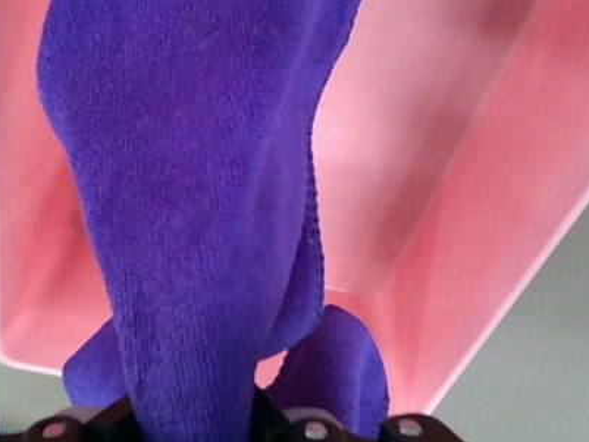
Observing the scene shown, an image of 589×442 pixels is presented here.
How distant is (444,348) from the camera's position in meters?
0.31

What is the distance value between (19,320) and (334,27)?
0.864ft

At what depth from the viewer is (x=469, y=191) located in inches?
12.20

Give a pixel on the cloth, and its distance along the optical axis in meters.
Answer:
(213, 188), 0.110 meters

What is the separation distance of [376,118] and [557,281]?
0.616ft

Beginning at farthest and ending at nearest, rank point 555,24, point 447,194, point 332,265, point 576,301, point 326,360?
point 576,301, point 332,265, point 447,194, point 555,24, point 326,360

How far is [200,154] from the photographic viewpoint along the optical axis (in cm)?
11.0

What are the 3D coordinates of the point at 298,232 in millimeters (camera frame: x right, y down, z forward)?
(1, 3, 137)

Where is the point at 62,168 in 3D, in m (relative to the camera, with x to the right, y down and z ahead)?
(-0.131, -0.030, 0.310)

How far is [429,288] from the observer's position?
33.8 centimetres

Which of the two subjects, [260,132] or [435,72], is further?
[435,72]

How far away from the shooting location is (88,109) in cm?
11.2

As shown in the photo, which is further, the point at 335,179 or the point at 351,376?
the point at 335,179

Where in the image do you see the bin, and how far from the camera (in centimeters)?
[492,116], 30.0 centimeters

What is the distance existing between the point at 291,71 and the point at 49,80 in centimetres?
5.2

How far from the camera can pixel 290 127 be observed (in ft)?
0.41

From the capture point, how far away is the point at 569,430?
0.52m

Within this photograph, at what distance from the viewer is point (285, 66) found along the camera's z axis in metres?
0.12
